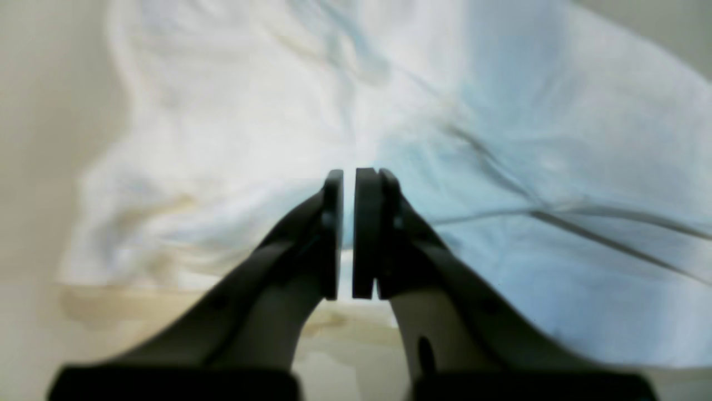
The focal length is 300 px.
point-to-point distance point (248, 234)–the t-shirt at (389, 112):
10 cm
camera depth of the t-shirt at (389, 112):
17 cm
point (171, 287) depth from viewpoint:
17 cm
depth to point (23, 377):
17 cm
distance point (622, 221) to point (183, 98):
26 cm
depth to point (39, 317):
16 cm
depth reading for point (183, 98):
16 cm
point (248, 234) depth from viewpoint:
17 cm
